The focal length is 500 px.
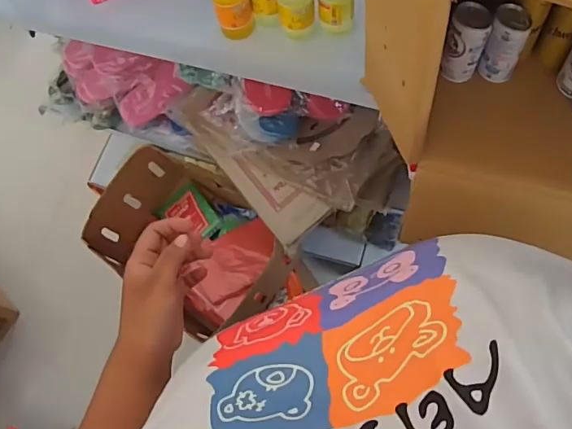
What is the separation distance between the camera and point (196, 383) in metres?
0.31

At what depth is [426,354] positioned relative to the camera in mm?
235

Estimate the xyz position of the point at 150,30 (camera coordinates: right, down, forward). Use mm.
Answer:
(-240, -309, 802)

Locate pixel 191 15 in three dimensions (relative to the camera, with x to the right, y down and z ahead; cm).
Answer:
(-15.9, -31.7, 75.6)

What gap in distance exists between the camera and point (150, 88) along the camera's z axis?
3.448 ft

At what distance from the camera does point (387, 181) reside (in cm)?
95.7

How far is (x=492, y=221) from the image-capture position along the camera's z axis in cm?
64.7

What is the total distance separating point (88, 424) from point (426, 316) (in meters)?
0.33

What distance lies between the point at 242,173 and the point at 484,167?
46.6cm

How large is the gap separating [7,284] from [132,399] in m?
1.50

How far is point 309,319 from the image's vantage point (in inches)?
12.37

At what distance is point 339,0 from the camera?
0.62 metres

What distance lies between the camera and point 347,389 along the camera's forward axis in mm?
253

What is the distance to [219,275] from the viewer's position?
1.08m

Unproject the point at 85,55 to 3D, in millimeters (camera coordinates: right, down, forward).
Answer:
(-444, -329, 988)
